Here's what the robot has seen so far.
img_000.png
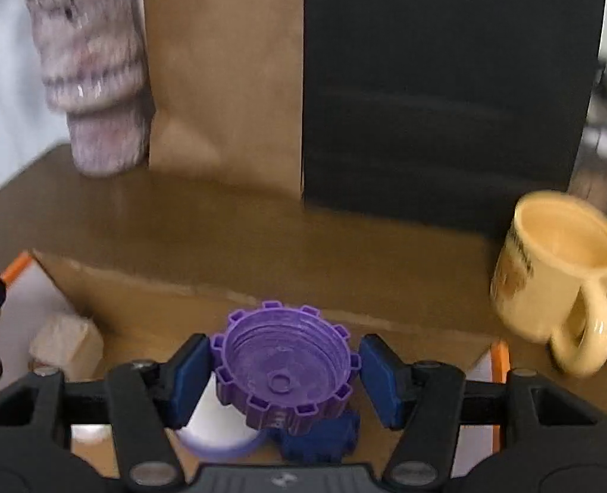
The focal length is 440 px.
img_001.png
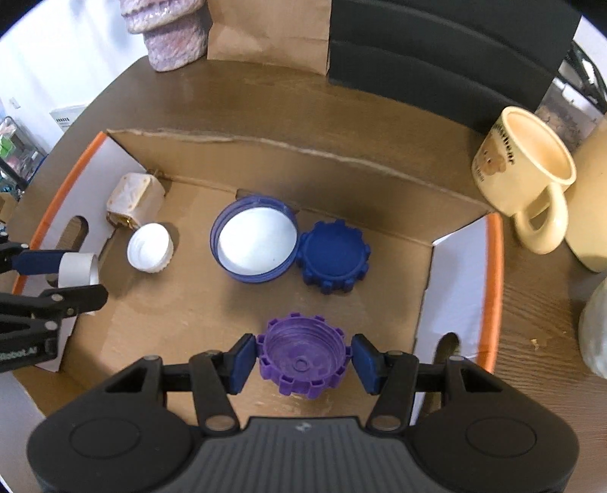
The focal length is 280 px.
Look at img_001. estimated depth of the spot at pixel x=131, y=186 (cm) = 20.7
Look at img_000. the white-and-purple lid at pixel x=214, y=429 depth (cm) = 25.2
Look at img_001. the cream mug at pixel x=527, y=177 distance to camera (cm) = 17.6
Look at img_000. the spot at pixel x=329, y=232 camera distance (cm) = 42.0
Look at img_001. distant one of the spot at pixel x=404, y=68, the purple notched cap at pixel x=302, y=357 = spot at pixel x=404, y=68
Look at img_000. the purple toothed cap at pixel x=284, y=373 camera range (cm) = 14.5
